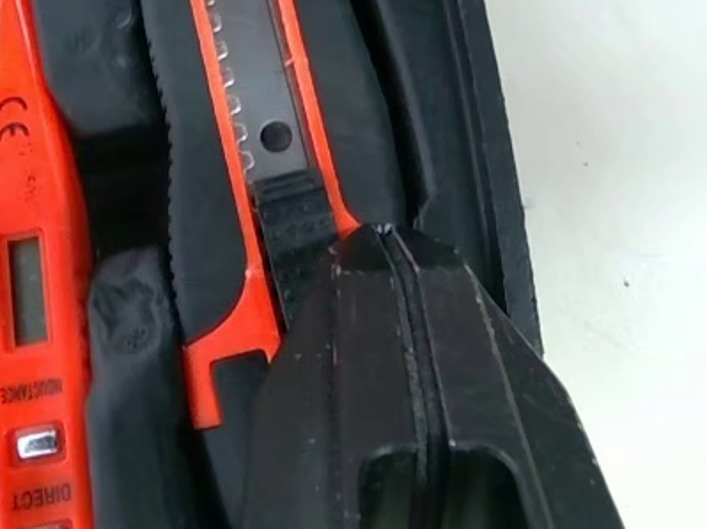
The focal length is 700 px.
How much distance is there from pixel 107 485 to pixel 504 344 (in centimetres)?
6.3

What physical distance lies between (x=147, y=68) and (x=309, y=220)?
0.132ft

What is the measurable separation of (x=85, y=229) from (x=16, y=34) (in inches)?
1.47

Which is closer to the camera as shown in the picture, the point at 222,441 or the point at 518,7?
the point at 222,441

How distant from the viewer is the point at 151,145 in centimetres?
12.0

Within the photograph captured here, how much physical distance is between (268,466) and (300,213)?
0.166 ft

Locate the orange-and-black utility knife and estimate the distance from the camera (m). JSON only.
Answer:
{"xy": [225, 53], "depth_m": 0.111}

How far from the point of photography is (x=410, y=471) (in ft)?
0.203

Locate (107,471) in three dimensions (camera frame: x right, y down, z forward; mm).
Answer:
(-36, 30, 102)

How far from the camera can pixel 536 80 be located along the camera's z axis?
131 millimetres

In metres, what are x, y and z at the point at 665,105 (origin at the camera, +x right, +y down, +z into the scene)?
(0.057, -0.029, 0.128)

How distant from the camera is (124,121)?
0.116 m

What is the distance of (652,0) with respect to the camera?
0.429 ft

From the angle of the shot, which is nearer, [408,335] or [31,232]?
[408,335]

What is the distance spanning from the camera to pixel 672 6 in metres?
0.130

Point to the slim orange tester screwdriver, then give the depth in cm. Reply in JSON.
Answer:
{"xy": [29, 321], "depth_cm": 10.7}

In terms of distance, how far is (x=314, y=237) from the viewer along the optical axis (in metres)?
0.105

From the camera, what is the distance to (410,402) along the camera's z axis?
64 mm
